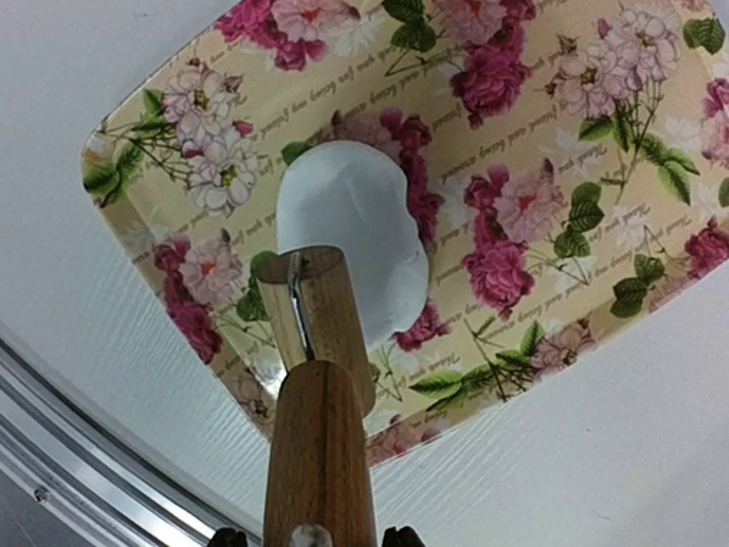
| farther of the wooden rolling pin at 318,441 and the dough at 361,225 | the dough |
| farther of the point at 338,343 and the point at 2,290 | the point at 2,290 |
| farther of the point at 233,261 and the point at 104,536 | the point at 104,536 |
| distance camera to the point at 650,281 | 22 cm |
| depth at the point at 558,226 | 21 cm |
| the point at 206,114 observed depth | 21 cm |
